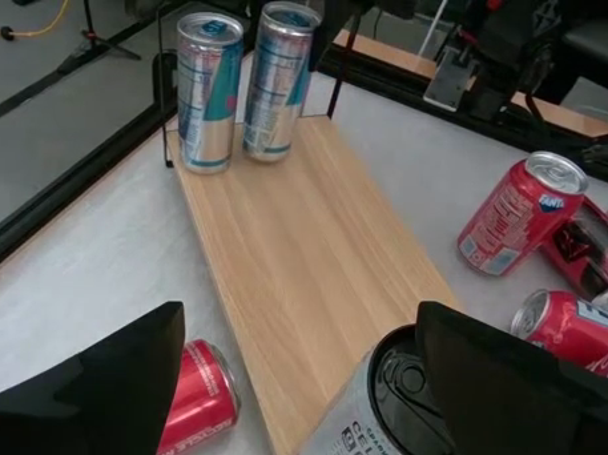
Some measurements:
A point further along the ray from the silver-blue can at pixel <208, 31> past the dark can at pixel <607, 268> lies on which side of the dark can at pixel <607, 268>, left or right?

right

Taking error as where the robot ended minus where it should be, in image x increasing rightward: if it should be at the red can at pixel <536, 197> but ended at the silver-blue can at pixel <208, 31>, is the error positive or negative?

negative

If I add a logo on one half, which half keeps it off the dark can at pixel <607, 268>, right or left?

left

Which of the red can at pixel <536, 197> or the silver-blue can at pixel <208, 31> leaves more empty space between itself and the bottom of the image?

the silver-blue can

